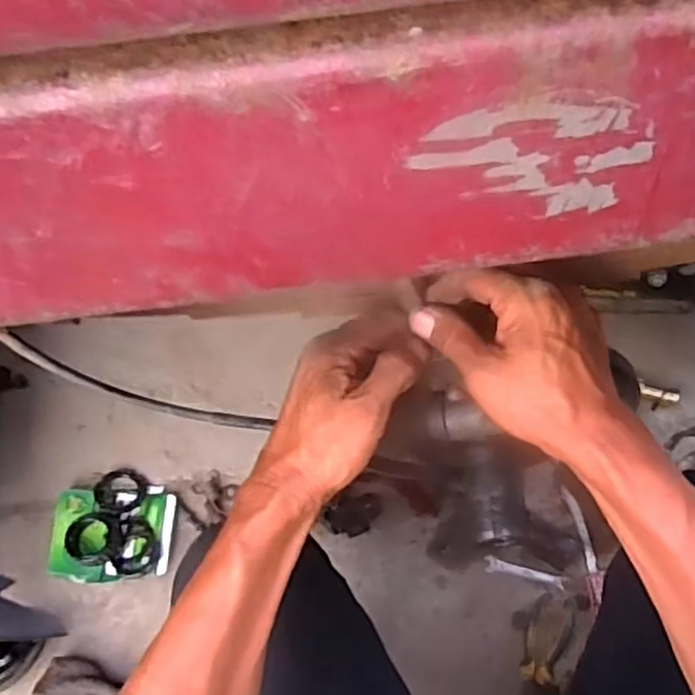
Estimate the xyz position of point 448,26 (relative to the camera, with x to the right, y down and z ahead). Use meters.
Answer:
(0.015, -0.044, 0.103)

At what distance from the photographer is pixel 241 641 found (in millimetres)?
396

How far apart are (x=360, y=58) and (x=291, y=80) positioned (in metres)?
0.010

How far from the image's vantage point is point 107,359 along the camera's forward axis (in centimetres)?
100.8

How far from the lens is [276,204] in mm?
126

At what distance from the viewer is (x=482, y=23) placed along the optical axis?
102mm

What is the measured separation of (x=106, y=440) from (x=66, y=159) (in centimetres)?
93.5

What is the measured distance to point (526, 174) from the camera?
11.9 cm

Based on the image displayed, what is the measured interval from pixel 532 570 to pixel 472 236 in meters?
0.814

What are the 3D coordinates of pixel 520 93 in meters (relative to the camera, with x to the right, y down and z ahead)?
(0.027, -0.037, 0.107)

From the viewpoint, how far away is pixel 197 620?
38.9 cm

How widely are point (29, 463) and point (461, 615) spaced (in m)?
0.611

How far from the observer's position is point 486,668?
0.804 metres

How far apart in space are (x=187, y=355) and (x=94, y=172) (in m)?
0.907

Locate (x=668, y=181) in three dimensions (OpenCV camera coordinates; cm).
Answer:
(5.7, -2.9, 12.0)

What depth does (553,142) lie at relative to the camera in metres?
0.114

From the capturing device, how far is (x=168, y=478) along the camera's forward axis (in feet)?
3.215
